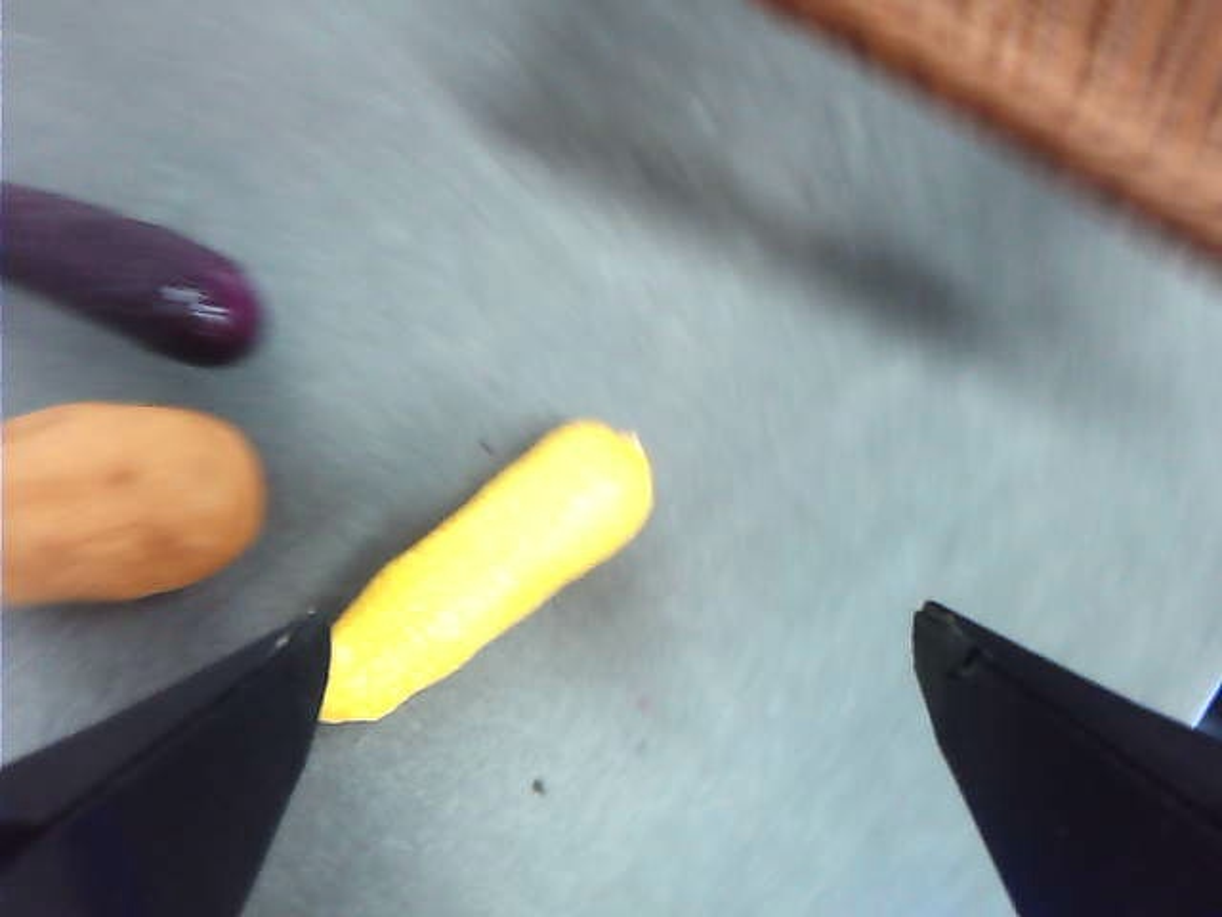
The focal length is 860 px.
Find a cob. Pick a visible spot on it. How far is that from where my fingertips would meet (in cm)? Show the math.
Where the fingertips would meet: at (624, 635), depth ≈ 13.3 cm
Cob: at (487, 566), depth ≈ 27.3 cm
Forward = object depth − fingertip depth = 27.3 − 13.3 = 14.0 cm
Right of the fingertips ≈ -4.3 cm
Down from the fingertips ≈ 0.6 cm
Straight-line distance = √(forward² + right² + down²) = √(14.0² + (-4.3)² + 0.6²) = 14.7 cm
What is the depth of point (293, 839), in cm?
27.1
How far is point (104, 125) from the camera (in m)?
0.369
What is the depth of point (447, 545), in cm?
27.7
